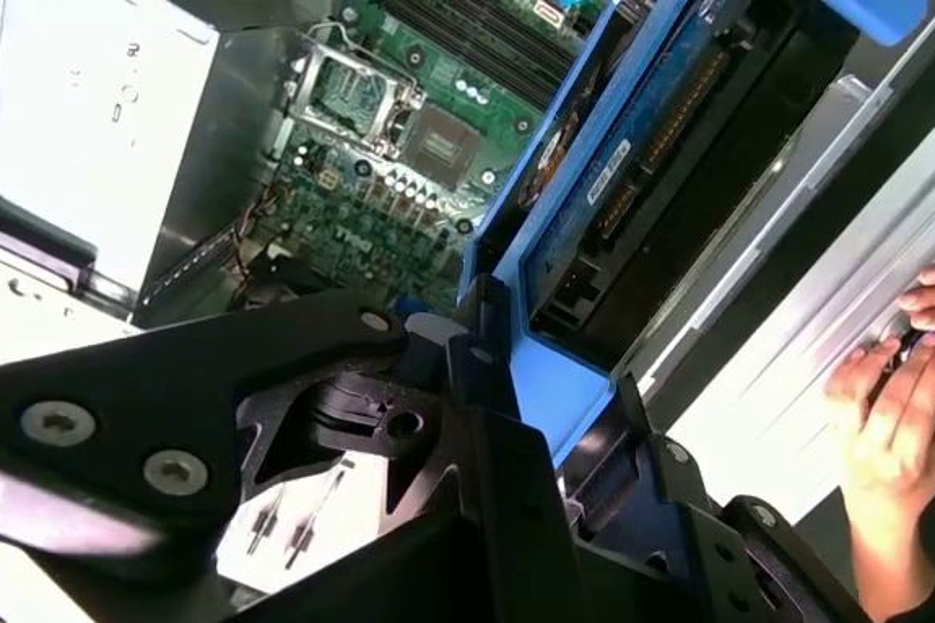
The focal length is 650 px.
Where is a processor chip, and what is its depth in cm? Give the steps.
Position in the image: (444, 145)
Edge pixels: (426, 177), (455, 118)
Size in the image = sqrt((455 - 426)**2 + (177 - 118)**2) = 66 px
Actual size ~ 4.0 cm
Distance from the camera = focal length * actual size / size in the image = 650 * 4.0 / 66 = 39.4 cm
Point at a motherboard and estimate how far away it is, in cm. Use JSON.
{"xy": [423, 96], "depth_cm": 39.4}
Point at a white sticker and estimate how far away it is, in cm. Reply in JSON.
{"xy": [618, 158], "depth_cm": 13.7}
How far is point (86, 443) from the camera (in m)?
0.07
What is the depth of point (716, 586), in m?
0.09
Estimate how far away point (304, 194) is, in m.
0.42
